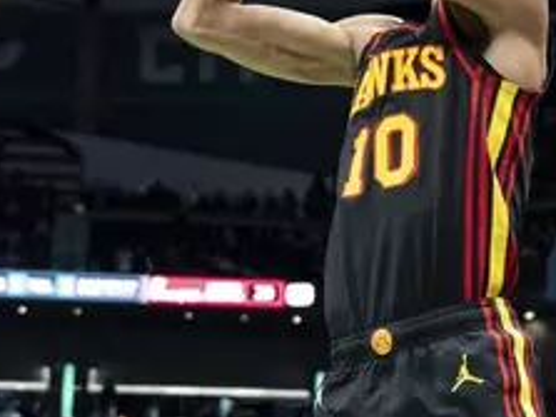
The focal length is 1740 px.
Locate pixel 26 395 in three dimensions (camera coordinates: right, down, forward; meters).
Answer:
(-4.78, 3.54, 33.25)

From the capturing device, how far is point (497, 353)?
359 centimetres

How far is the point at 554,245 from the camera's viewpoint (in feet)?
104

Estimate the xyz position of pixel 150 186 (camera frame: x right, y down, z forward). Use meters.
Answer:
(-2.52, -0.45, 34.51)

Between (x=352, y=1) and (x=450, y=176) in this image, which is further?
(x=352, y=1)

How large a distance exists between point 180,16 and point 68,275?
2623 cm

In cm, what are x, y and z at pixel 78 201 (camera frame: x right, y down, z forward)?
(-374, -14, 3265)

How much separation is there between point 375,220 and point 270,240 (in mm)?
28867

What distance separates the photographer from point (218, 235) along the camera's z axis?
32.9 m

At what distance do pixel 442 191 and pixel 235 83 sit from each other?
107ft

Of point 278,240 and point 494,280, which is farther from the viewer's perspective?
point 278,240

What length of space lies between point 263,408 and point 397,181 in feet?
96.9

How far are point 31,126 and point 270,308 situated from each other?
7.31 metres

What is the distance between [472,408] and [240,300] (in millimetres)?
27215

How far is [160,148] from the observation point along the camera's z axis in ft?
118

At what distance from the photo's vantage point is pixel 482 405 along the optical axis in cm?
352

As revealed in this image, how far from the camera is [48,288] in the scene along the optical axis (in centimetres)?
3018

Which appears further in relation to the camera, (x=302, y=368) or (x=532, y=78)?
(x=302, y=368)

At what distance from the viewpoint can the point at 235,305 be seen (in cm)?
3075

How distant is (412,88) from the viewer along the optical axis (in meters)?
3.89

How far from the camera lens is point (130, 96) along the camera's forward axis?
36155mm
